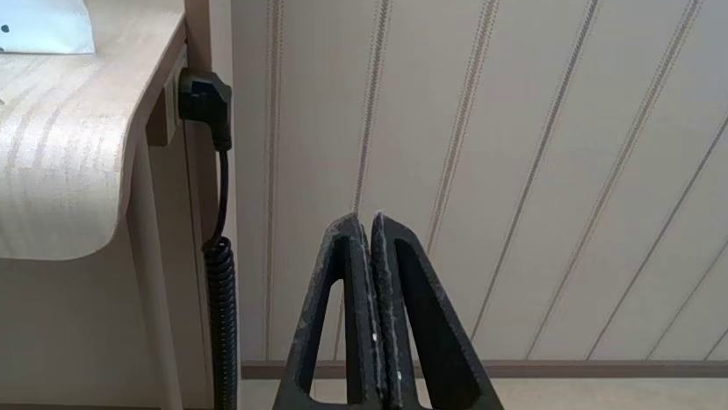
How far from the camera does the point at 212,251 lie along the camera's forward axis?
0.51 m

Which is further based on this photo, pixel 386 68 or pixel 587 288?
pixel 587 288

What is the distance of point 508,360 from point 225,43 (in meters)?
0.87

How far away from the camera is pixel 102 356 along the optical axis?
847 mm

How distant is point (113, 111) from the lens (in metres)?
0.29

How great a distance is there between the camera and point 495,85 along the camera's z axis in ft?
2.48

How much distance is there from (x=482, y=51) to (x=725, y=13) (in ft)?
0.95

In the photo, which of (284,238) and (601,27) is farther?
(284,238)

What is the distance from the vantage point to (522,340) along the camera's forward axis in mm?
1086

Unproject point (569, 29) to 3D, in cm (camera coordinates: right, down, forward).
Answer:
(24.7, -21.1, 72.0)

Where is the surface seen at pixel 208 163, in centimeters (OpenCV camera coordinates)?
(-13.2, -3.5, 47.7)

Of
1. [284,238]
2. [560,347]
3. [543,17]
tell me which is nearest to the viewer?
[543,17]

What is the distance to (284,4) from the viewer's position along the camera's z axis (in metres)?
0.66

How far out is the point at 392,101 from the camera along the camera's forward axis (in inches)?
29.57

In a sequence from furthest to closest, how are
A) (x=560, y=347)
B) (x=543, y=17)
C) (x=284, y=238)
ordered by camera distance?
(x=560, y=347)
(x=284, y=238)
(x=543, y=17)

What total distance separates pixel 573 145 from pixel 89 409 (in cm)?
90.6

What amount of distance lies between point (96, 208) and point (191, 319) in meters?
0.54

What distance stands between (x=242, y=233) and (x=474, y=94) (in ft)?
1.28

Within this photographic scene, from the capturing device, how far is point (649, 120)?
81.0cm

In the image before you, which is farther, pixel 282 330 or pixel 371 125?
pixel 282 330

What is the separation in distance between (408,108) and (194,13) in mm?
394

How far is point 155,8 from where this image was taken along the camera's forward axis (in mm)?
416

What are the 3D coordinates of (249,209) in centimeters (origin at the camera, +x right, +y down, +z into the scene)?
(-17.0, 0.7, 83.4)
